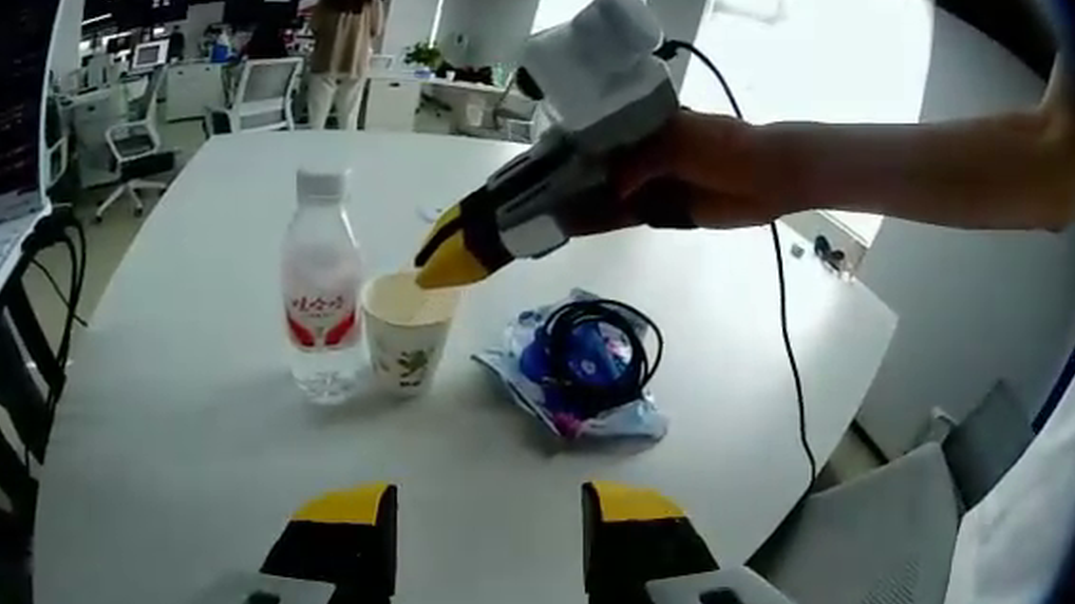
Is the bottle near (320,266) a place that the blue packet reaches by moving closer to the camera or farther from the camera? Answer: closer
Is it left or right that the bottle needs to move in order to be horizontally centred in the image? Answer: right
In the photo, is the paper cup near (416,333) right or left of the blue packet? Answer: left
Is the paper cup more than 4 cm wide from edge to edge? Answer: yes
